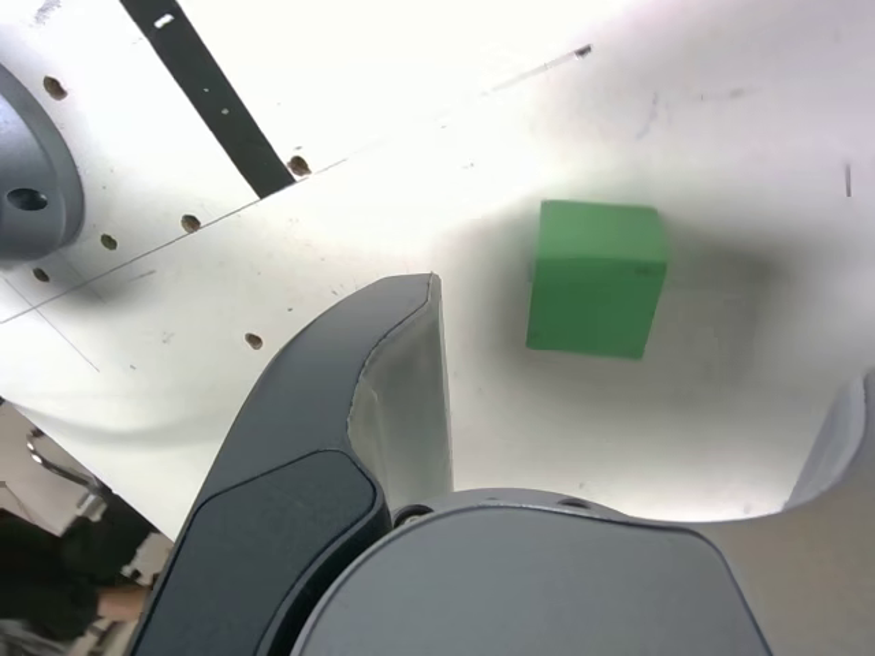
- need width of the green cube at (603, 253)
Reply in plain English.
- Maybe 3.9 centimetres.
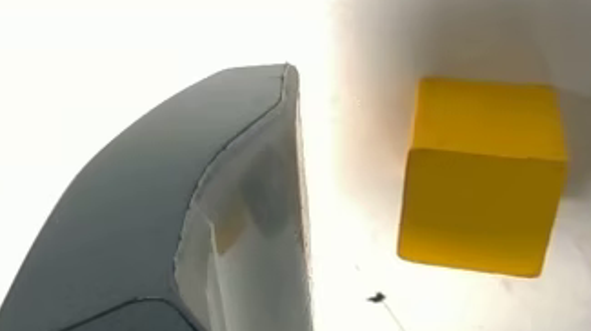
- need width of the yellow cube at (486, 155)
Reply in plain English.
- Maybe 3.9 centimetres.
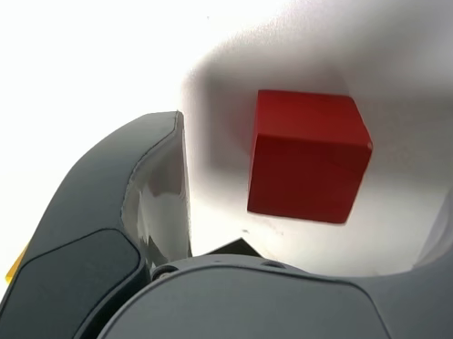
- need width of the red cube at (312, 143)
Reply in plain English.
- Maybe 4.0 centimetres.
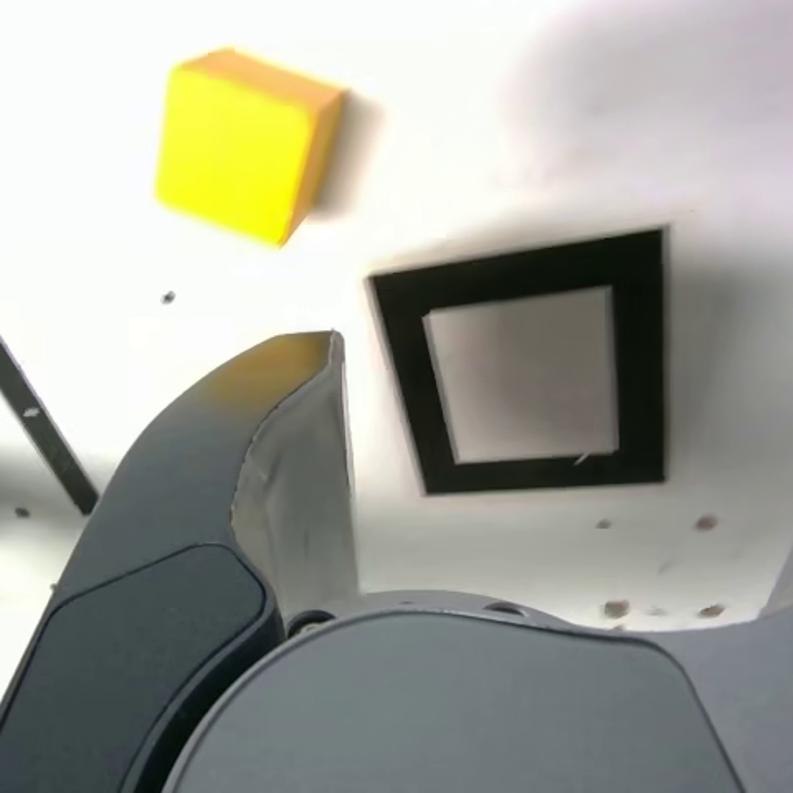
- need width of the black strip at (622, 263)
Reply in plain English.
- Maybe 9.5 centimetres.
